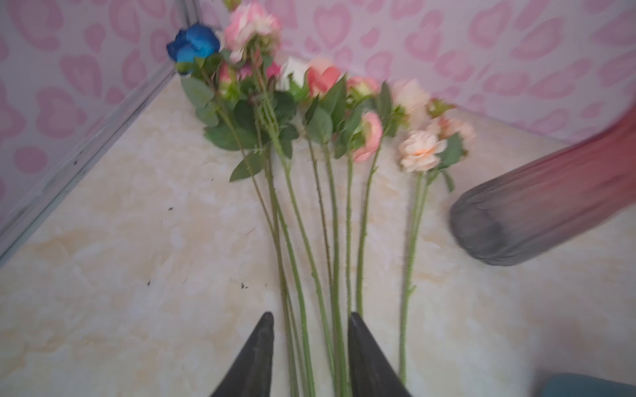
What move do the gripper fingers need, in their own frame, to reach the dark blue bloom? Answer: left by 15.3 centimetres, up by 12.6 centimetres, forward by 29.5 centimetres
